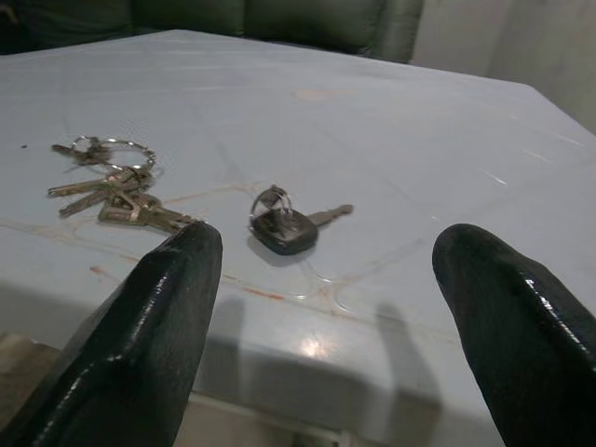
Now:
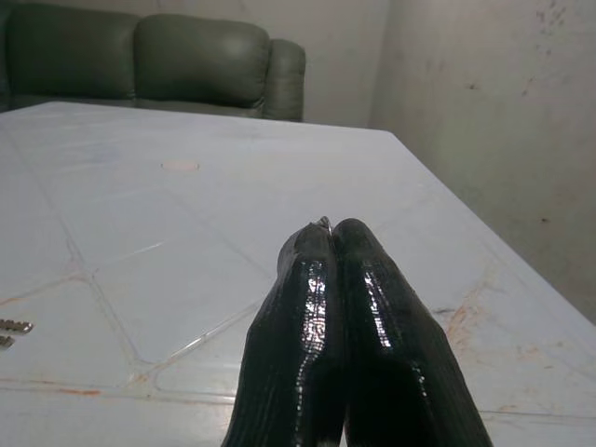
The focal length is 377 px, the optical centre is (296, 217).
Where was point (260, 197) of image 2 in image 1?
[400, 136]
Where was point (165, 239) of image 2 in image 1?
[313, 163]
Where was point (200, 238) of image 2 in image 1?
[348, 167]
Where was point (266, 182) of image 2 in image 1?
[403, 122]
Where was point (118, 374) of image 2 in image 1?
[298, 285]
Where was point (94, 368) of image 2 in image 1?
[273, 274]
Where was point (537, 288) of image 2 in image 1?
out of view
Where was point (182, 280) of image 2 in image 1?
[341, 205]
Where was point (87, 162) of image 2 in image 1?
[221, 84]
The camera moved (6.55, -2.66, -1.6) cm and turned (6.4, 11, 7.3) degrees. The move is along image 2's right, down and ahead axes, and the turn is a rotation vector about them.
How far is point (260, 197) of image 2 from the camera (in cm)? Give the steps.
Match in image 1: (400, 136)
Lens distortion: small
Corrected for the turn = (400, 136) rotated by (-6.4, -11, -7.3) degrees = (316, 174)
Parallax in x = 316 - 260 = 56 px
Pixels from centre = 316 - 296 = 20 px
Depth = (focal length · move right - pixels from centre · move ahead) / parallax = (377 · 6.55 - 20 · (-1.6)) / 56 = (2469.35 - (-32)) / 56 = 2501.35 / 56 = 44.7 cm
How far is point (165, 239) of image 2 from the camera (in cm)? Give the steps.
Match in image 1: (313, 163)
Lens distortion: small
Corrected for the turn = (313, 163) rotated by (-6.4, -11, -7.3) degrees = (236, 208)
Parallax in x = 236 - 165 = 71 px
Pixels from centre = 236 - 296 = -60 px
Depth = (focal length · move right - pixels from centre · move ahead) / parallax = (377 · 6.55 - (-60) · (-1.6)) / 71 = (2469.35 - 96) / 71 = 2373.35 / 71 = 33.4 cm
